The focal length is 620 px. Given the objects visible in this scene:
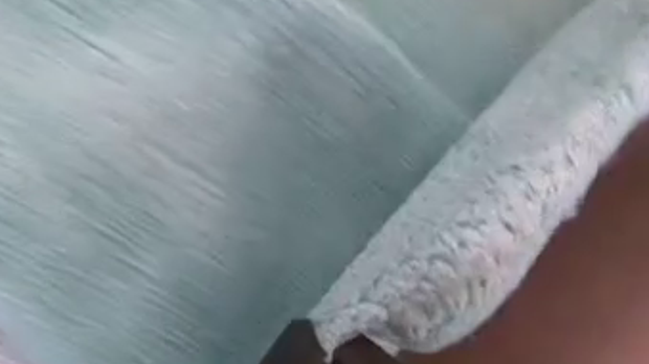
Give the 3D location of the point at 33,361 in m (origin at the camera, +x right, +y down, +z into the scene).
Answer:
(-0.076, 0.047, 0.152)

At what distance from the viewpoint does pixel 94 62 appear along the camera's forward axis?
0.582 feet

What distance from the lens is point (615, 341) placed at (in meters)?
0.244

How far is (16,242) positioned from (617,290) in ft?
0.717

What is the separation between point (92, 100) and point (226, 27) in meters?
0.047

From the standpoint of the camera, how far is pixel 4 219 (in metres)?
0.157

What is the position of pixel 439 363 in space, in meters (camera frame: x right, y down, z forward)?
(0.038, 0.061, 0.207)

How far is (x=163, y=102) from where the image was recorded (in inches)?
7.16

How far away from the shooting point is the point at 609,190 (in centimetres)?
25.9

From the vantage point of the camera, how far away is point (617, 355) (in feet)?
0.797

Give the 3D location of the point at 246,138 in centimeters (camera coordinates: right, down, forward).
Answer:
(-2.4, -1.3, 18.8)

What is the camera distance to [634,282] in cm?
25.5

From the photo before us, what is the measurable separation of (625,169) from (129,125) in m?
0.199

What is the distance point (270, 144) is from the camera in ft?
0.626

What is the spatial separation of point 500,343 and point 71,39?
172 millimetres

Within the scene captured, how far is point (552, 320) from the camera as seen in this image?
23.2 cm
